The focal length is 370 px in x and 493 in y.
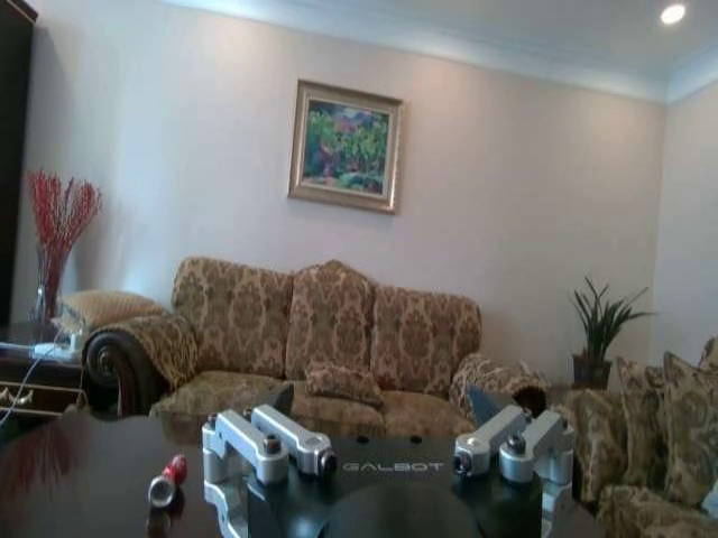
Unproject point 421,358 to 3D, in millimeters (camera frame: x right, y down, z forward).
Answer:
(389, 418, 2408)

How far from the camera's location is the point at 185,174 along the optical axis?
2.605 metres

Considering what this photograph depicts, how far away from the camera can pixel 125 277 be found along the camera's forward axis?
255.3 cm

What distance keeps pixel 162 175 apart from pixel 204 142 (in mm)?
346

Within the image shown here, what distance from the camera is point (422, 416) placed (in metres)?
1.934

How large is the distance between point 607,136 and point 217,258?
3186mm

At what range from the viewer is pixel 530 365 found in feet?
9.367

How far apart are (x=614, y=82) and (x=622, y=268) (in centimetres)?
115.3

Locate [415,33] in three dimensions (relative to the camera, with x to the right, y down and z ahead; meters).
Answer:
(0.407, -1.384, 2.776)

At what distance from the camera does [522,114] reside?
2889mm

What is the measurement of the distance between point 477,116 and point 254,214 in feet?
5.933

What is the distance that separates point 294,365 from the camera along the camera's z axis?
231.7cm

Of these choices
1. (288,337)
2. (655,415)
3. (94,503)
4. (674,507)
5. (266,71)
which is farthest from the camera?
(266,71)

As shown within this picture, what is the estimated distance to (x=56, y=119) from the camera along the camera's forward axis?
8.226 feet

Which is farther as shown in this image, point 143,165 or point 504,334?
point 504,334

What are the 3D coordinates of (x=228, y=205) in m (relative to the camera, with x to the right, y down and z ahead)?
(-0.975, -0.373, 2.640)

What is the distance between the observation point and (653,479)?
4.762 ft

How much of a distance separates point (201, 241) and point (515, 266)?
2.392 meters

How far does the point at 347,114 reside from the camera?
8.938 ft

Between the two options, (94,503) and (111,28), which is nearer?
(94,503)

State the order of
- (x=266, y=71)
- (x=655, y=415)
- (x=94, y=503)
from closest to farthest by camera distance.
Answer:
1. (x=94, y=503)
2. (x=655, y=415)
3. (x=266, y=71)

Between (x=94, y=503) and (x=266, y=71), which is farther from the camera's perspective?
(x=266, y=71)

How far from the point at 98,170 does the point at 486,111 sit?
2881 millimetres
